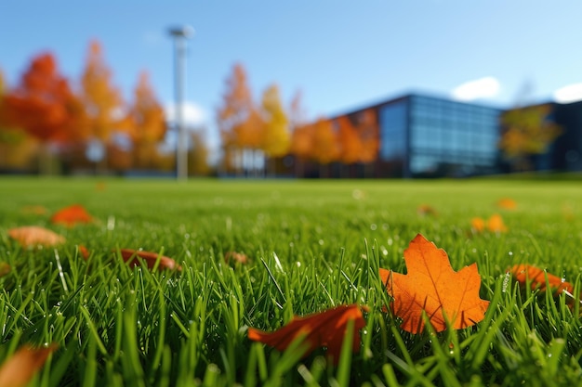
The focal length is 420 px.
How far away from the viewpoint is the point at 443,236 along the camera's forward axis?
1490 mm

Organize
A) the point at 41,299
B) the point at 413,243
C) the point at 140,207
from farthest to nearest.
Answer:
the point at 140,207 → the point at 41,299 → the point at 413,243

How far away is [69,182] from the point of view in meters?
14.6

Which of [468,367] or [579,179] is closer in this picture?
[468,367]

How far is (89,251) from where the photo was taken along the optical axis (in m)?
1.11

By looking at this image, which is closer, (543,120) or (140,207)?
(140,207)

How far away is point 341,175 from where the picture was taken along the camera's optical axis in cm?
4294

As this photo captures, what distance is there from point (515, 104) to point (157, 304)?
35.2 meters

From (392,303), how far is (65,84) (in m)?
28.3

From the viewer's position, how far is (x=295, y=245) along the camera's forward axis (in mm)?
1220

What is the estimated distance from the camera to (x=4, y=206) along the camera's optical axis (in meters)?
3.74

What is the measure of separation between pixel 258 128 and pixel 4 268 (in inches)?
1139

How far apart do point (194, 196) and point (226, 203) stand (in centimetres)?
237

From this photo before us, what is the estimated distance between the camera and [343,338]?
18.5 inches

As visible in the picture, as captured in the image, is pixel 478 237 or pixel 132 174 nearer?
pixel 478 237

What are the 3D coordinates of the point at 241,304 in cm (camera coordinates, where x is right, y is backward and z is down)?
(-7, -58, 15)

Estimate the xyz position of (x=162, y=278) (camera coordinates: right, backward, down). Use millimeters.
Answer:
(-227, -736, 151)

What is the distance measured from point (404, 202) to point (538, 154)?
1782 inches

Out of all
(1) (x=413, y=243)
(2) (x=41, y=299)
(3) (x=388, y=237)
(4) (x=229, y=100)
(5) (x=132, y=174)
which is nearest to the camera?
(1) (x=413, y=243)

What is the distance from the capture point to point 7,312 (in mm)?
617

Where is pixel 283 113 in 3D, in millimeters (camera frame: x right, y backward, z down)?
(-578, -30609, -5852)

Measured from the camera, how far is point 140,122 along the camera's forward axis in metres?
29.3

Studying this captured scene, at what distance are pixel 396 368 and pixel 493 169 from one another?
4556 cm
